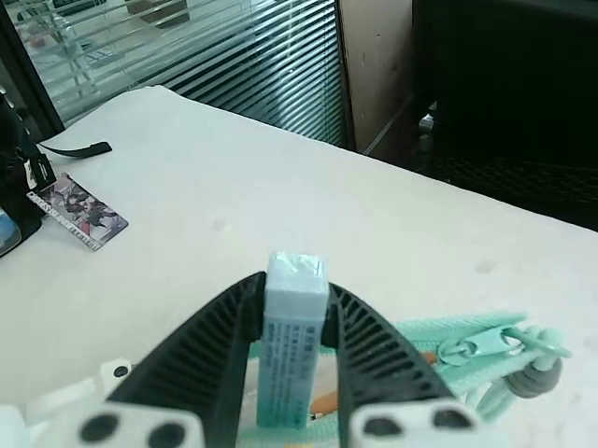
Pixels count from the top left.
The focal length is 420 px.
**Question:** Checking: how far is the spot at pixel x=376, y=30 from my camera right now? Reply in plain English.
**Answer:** The image puts the spot at pixel x=376, y=30 at a depth of 116.3 centimetres.

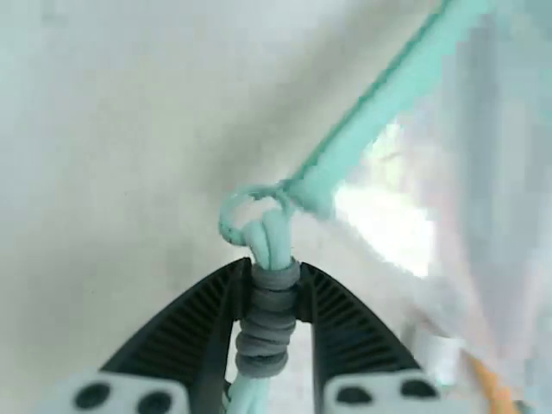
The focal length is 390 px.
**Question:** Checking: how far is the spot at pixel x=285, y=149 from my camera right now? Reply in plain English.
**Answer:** The image puts the spot at pixel x=285, y=149 at a depth of 17.5 centimetres.

